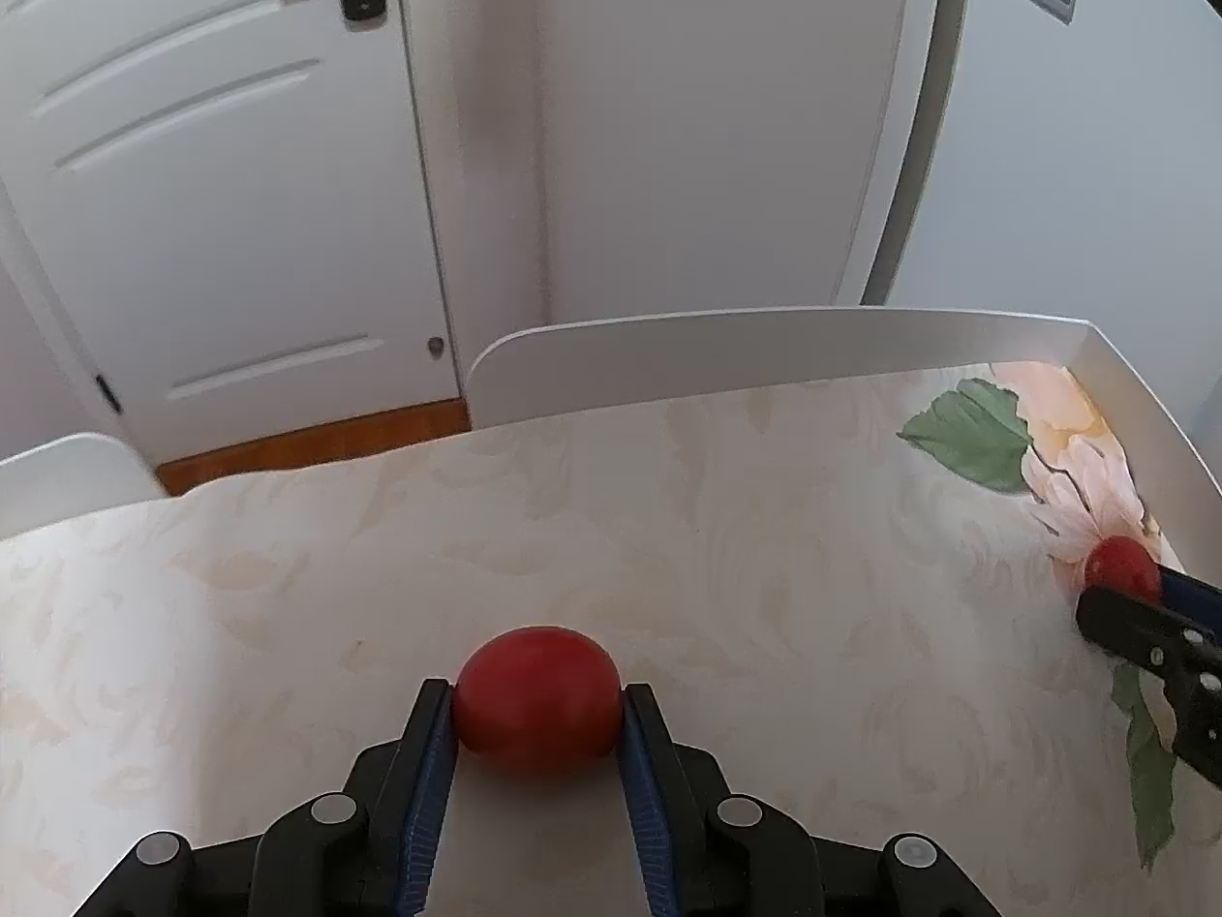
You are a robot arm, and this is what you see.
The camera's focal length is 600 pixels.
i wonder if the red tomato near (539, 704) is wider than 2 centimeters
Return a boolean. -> true
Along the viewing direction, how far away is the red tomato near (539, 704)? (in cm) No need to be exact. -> 10 centimeters
